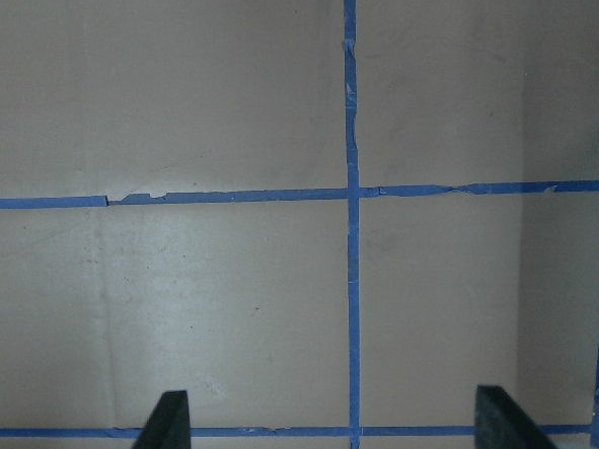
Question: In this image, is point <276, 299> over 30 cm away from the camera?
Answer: yes

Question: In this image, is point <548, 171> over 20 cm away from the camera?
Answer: yes

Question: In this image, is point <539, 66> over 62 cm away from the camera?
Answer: no

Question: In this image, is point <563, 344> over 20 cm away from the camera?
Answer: yes

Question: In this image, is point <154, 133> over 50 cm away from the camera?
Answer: no

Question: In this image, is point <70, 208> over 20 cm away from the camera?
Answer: yes

